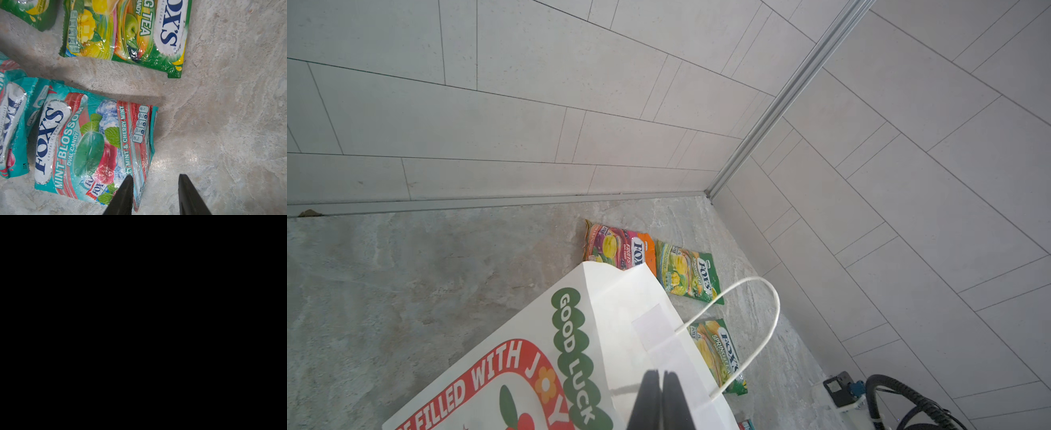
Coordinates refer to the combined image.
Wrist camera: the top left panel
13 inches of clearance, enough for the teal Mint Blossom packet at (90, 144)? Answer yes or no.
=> Yes
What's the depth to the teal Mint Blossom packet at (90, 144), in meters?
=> Estimated at 0.155 meters.
